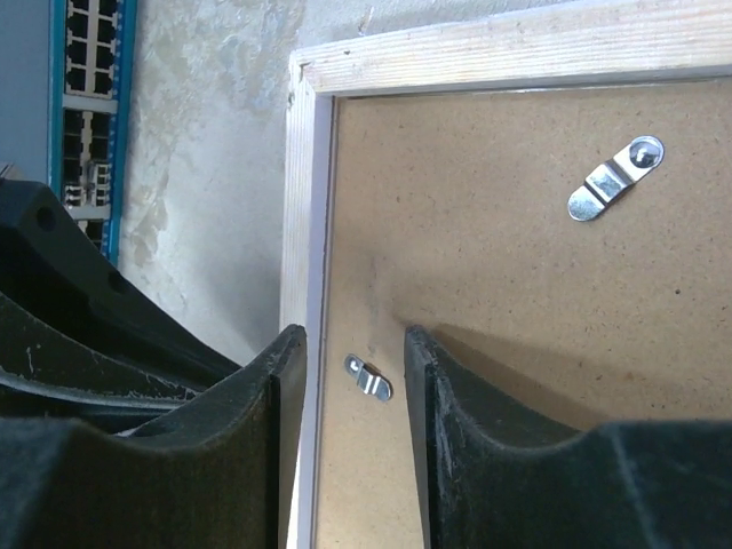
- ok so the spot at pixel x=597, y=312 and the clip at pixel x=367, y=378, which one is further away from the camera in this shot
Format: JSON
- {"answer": "clip at pixel x=367, y=378"}
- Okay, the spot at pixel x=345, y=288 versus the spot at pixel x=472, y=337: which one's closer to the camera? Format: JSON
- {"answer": "spot at pixel x=472, y=337"}
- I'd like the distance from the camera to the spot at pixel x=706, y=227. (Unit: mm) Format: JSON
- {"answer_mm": 102}
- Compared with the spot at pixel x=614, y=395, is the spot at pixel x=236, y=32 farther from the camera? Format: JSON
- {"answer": true}
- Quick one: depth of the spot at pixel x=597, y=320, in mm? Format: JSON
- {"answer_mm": 118}
